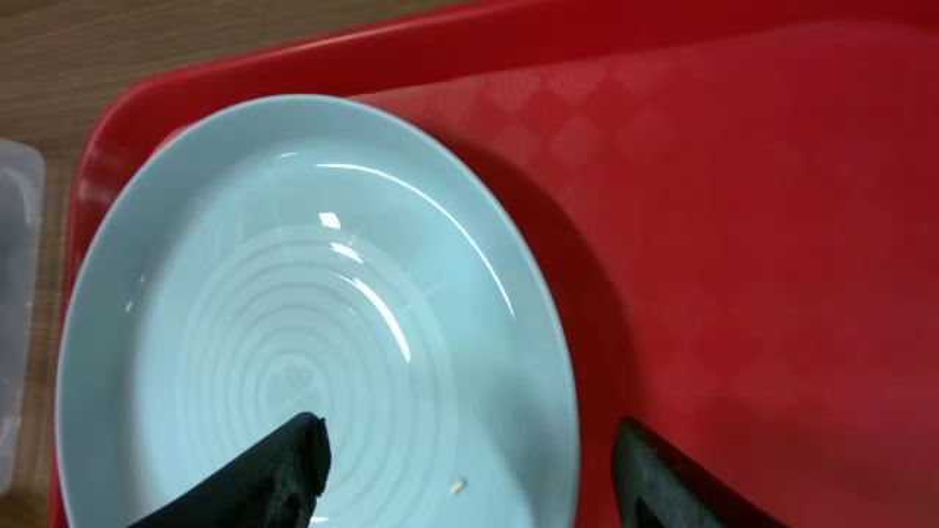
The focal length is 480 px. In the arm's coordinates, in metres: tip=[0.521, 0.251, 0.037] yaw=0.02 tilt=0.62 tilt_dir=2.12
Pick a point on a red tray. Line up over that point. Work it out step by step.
Red tray: at (696, 138)
Where the gripper would land: (511, 403)
Gap right in the picture ≈ 0.048 m
Gap up in the picture ≈ 0.068 m
Picture right, in the arm's axes = (cos(yaw), sin(yaw)) = (cos(0.02), sin(0.02)) = (1.000, 0.020)
Picture up, in the arm's axes = (-sin(yaw), cos(yaw)) = (-0.020, 1.000)
Move = gap right × picture right + gap up × picture up = 0.048 × (1.000, 0.020) + 0.068 × (-0.020, 1.000) = (0.047, 0.069) m
New position = tip + move = (0.521, 0.251) + (0.047, 0.069) = (0.568, 0.320) m
Distance to move = √(0.047² + 0.069²) = 0.083 m
Lined up to begin with (within 0.02 m)? 0.083 ≥ 0.02, so no
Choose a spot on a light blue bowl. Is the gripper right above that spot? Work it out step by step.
Light blue bowl: at (311, 279)
Where the gripper would land: (511, 403)
Gap right in the picture ≈ -0.068 m
Gap up in the picture ≈ 0.035 m
Picture right, in the arm's axes = (cos(yaw), sin(yaw)) = (cos(0.02), sin(0.02)) = (1.000, 0.020)
Picture up, in the arm's axes = (-sin(yaw), cos(yaw)) = (-0.020, 1.000)
Move = gap right × picture right + gap up × picture up = -0.068 × (1.000, 0.020) + 0.035 × (-0.020, 1.000) = (-0.069, 0.034) m
New position = tip + move = (0.521, 0.251) + (-0.069, 0.034) = (0.452, 0.285) m
Distance to move = √((-0.069)² + 0.034²) = 0.077 m
Lined up (within 0.02 m)? 0.077 ≥ 0.02, so no
